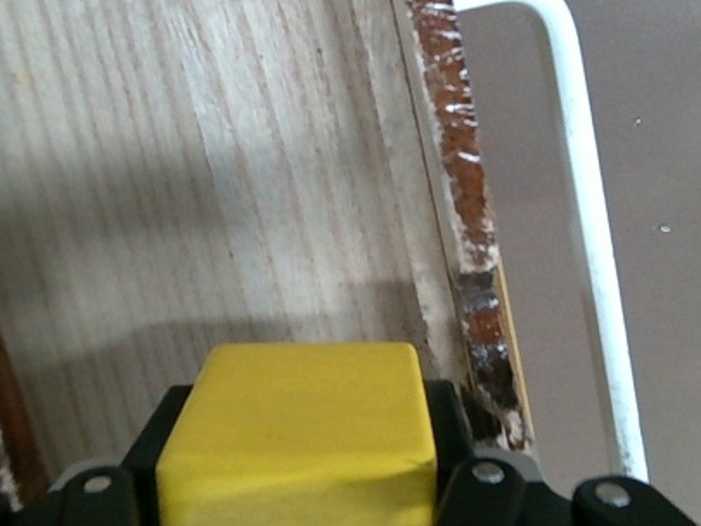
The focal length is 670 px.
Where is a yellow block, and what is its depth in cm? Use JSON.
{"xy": [298, 461], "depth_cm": 12.0}
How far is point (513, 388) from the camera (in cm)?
15.8
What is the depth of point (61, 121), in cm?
20.4
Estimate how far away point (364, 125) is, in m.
0.20
